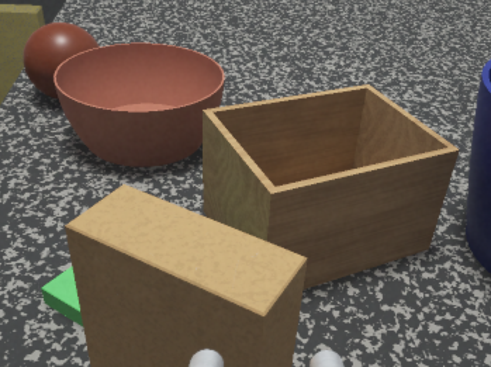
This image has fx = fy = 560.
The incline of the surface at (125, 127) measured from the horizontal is 82 deg.
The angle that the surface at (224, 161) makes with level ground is 90 deg.
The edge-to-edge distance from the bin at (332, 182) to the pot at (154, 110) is 5 centimetres.
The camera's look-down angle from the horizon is 35 deg.
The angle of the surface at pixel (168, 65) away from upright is 11 deg.
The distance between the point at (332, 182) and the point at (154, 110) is 17 centimetres.
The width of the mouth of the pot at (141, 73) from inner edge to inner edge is 14 centimetres.
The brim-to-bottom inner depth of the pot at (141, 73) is 5 centimetres.
